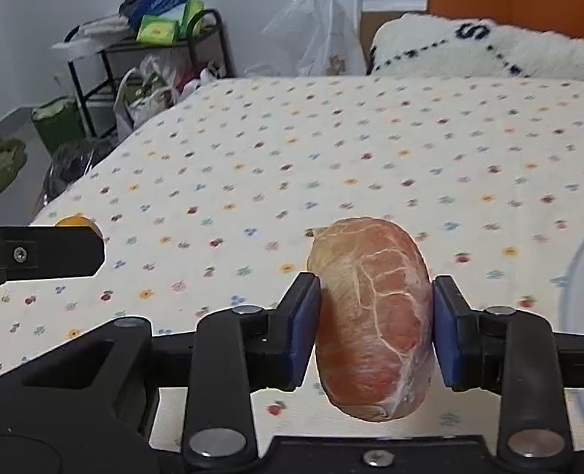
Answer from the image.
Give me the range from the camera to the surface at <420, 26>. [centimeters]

72.9 centimeters

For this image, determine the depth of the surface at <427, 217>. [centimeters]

31.2 centimeters

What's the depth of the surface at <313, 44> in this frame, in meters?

1.543 meters

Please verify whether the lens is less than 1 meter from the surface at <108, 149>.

No

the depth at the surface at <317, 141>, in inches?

16.0 inches

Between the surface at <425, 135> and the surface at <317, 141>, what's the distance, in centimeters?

8.1 centimeters

